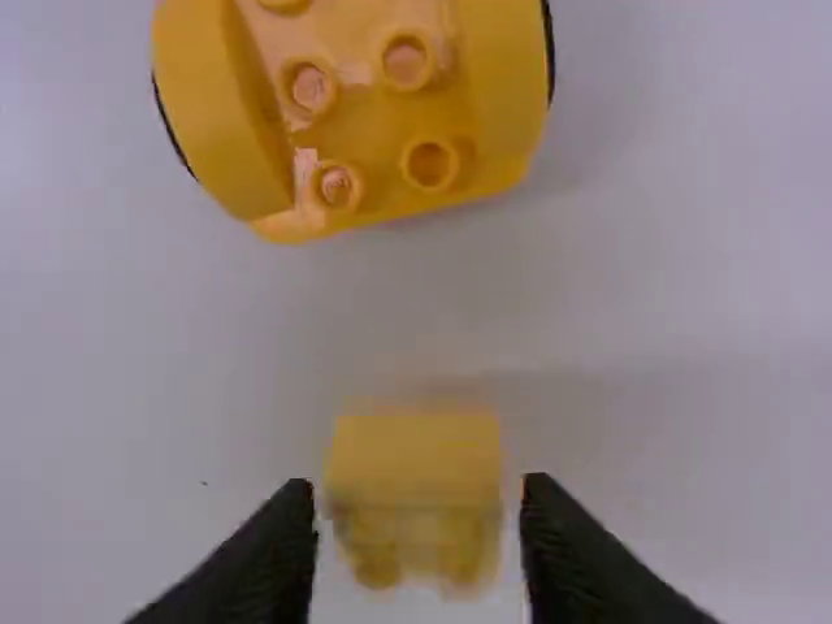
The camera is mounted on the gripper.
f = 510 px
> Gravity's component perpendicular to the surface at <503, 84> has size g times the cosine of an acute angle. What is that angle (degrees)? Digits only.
26
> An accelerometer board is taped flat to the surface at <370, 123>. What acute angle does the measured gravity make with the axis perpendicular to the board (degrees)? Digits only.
3
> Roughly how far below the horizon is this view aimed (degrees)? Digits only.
72
